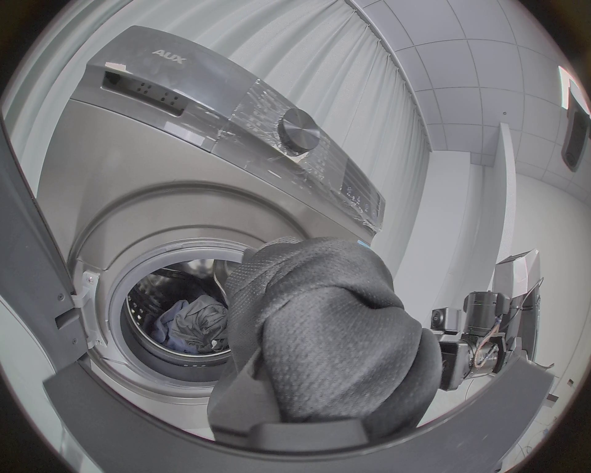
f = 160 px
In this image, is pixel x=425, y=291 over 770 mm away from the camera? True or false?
true
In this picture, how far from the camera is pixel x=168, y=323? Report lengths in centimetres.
Somewhere near 29.3 cm.
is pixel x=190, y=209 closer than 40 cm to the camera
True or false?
true
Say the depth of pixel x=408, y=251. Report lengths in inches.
About 79.2 in from the camera.
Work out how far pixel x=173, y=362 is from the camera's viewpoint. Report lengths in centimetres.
22.8 cm.
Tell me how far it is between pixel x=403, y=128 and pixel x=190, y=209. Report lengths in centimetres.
Best guess: 203.3 cm.
